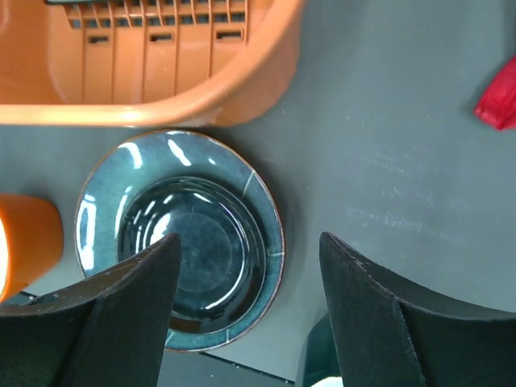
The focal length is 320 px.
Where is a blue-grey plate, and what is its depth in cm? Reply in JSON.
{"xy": [165, 181], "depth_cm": 30.5}
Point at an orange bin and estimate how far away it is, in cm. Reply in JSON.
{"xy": [122, 62], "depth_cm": 29.3}
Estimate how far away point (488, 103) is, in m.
0.24
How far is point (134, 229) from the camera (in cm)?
30.8
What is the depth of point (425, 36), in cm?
25.9
